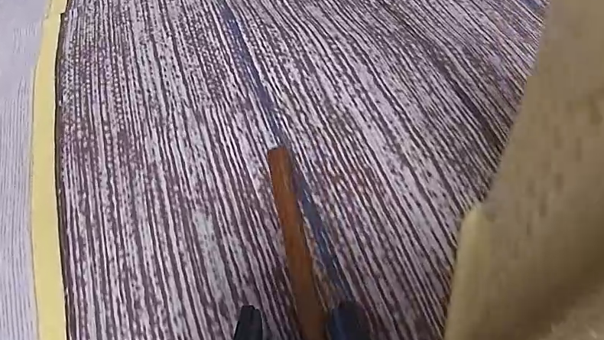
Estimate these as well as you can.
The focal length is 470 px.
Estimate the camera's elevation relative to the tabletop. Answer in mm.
127
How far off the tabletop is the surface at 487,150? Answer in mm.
0
